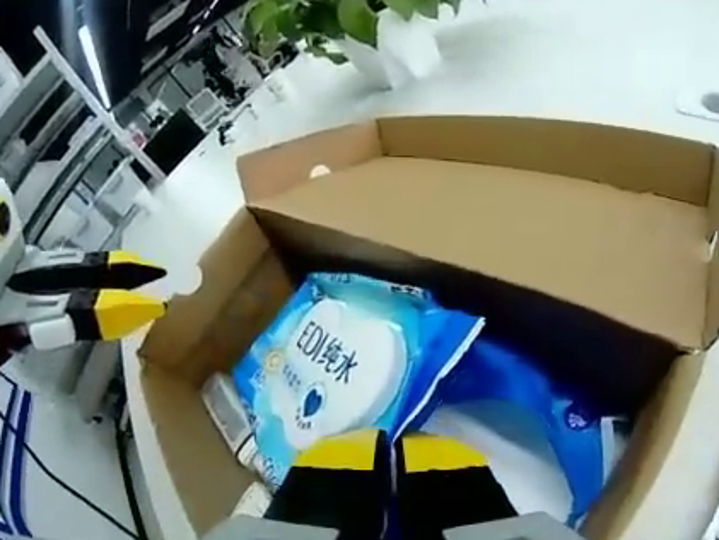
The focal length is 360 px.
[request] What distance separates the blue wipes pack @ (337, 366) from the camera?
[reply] Approx. 158 mm.
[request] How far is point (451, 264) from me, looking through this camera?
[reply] Approx. 129 mm.
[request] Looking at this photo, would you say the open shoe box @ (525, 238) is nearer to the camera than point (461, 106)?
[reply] Yes.
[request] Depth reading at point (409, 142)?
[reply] Approx. 316 mm.
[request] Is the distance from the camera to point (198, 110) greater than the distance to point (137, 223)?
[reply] Yes.
